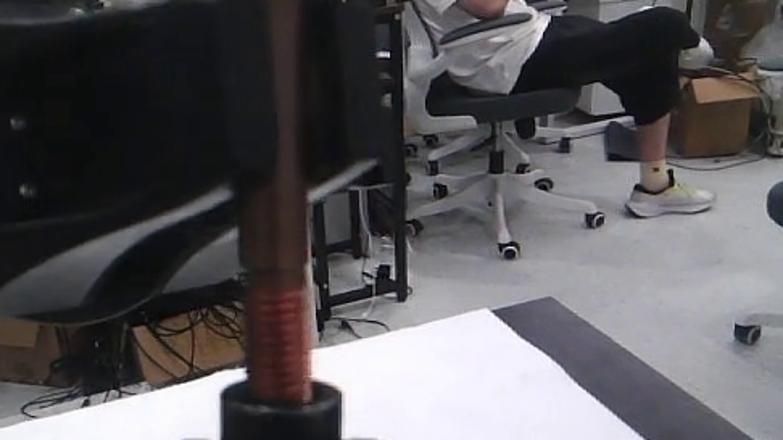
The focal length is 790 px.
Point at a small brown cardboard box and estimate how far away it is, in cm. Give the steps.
Location: (712, 118)
Opposite edges: (715, 78), (715, 155)
Apparent size = 155 - 78 = 77 px
Real size ≈ 27.7 cm
Depth = focal length * real size / apparent size = 790 * 27.7 / 77 = 284.2 cm
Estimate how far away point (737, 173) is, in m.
2.847
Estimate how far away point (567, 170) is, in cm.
306.9
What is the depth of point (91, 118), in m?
0.120
